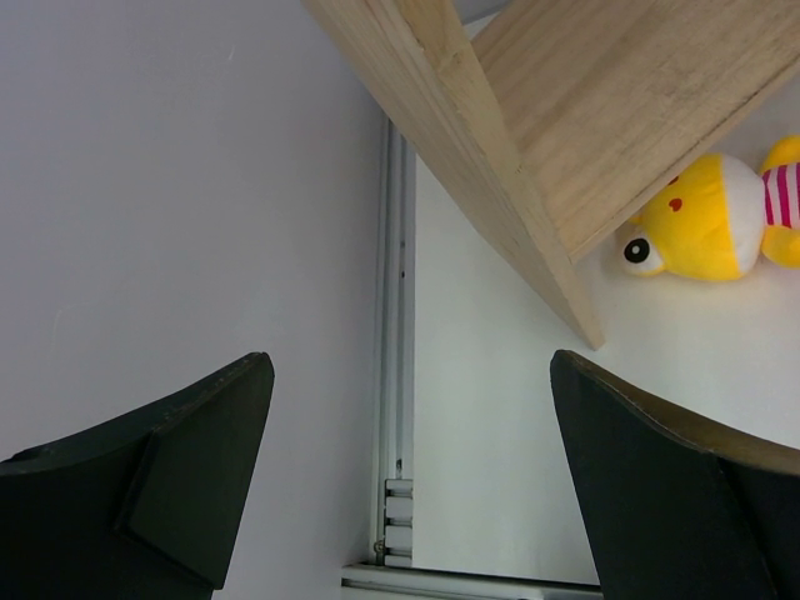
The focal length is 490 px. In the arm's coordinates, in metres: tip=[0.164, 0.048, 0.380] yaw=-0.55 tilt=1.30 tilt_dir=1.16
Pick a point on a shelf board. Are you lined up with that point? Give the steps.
Shelf board: pixel (615, 90)
Spot straight below the gripper: (588, 458)
Error right in the picture ≈ 0.077 m
Error up in the picture ≈ 0.211 m
Picture right, in the arm's axes = (cos(yaw), sin(yaw)) = (cos(-0.55), sin(-0.55)) = (0.853, -0.523)
Picture up, in the arm's axes = (-sin(yaw), cos(yaw)) = (0.523, 0.853)
Move = error right × picture right + error up × picture up = 0.077 × (0.853, -0.523) + 0.211 × (0.523, 0.853) = (0.176, 0.140) m
New position = tip + move = (0.164, 0.048) + (0.176, 0.140) = (0.340, 0.188) m
Distance to move = √(0.176² + 0.140²) = 0.225 m
Lined up (within 0.02 m)? 0.225 ≥ 0.02, so no
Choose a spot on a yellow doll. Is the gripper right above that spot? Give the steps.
Yellow doll: pixel (718, 215)
Spot straight below the gripper: (588, 458)
Error right in the picture ≈ 0.136 m
Error up in the picture ≈ 0.176 m
Picture right, in the arm's axes = (cos(yaw), sin(yaw)) = (cos(-0.55), sin(-0.55)) = (0.853, -0.523)
Picture up, in the arm's axes = (-sin(yaw), cos(yaw)) = (0.523, 0.853)
Move = error right × picture right + error up × picture up = 0.136 × (0.853, -0.523) + 0.176 × (0.523, 0.853) = (0.208, 0.079) m
New position = tip + move = (0.164, 0.048) + (0.208, 0.079) = (0.372, 0.127) m
Distance to move = √(0.208² + 0.079²) = 0.222 m
Lined up (within 0.02 m)? 0.222 ≥ 0.02, so no
